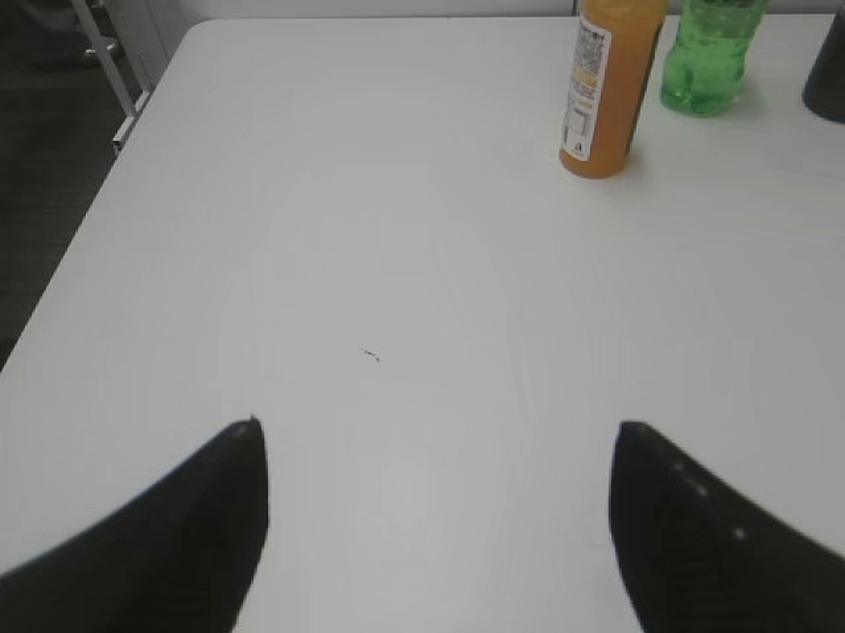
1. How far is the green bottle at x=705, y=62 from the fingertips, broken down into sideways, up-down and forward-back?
Right by 19.2 centimeters, up by 6.7 centimeters, forward by 38.9 centimeters.
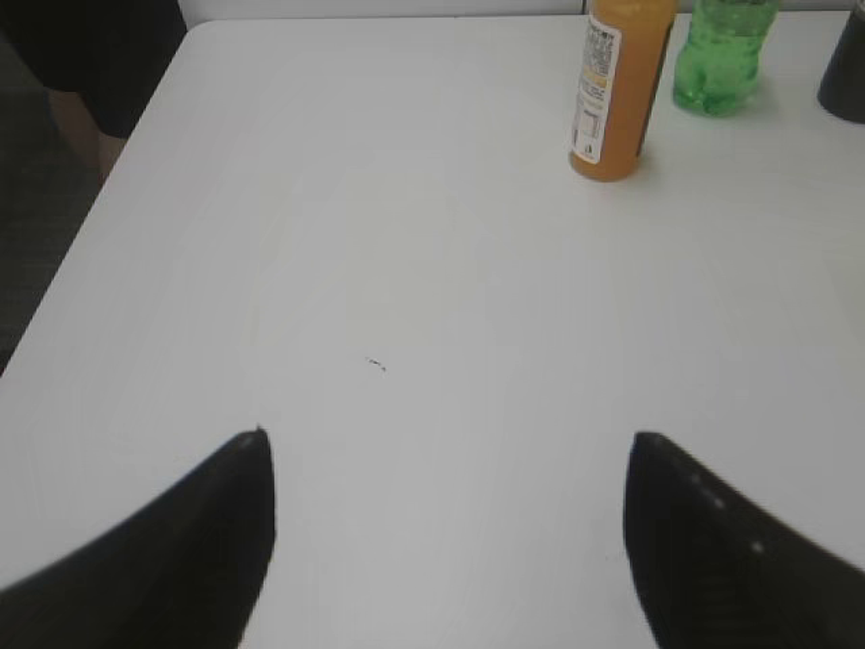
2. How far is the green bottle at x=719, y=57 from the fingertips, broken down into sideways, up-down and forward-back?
Right by 18.9 centimeters, up by 7.1 centimeters, forward by 38.9 centimeters.
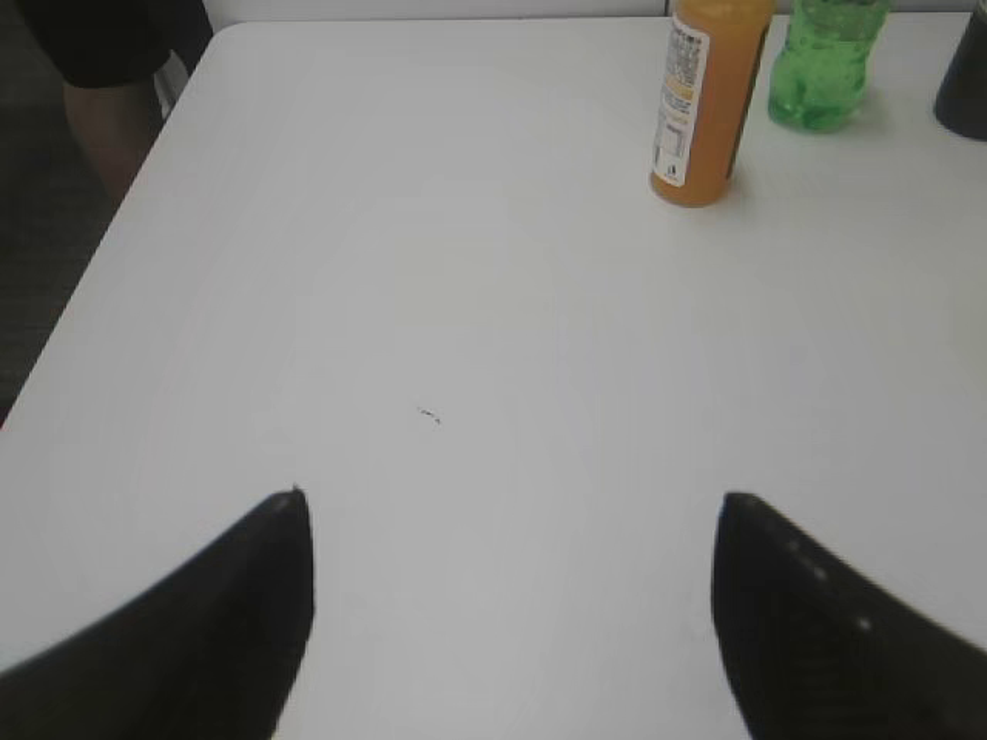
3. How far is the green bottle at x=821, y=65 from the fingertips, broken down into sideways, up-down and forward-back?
Right by 18.9 centimeters, up by 7.1 centimeters, forward by 38.8 centimeters.
